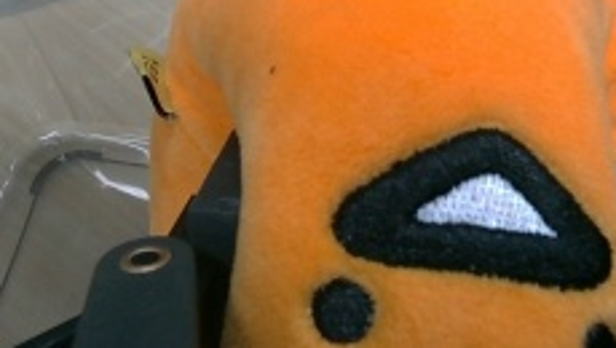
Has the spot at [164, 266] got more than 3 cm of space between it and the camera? yes
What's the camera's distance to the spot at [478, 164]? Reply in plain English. Close to 6.4 cm.
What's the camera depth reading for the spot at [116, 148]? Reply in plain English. About 28.1 cm from the camera.
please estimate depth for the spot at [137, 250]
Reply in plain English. I'd estimate 7.4 cm.
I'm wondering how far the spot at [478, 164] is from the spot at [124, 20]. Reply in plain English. Just about 28.5 cm.
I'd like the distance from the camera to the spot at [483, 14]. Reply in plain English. That's 6.7 cm.
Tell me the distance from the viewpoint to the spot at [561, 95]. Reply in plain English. It's 6.6 cm away.
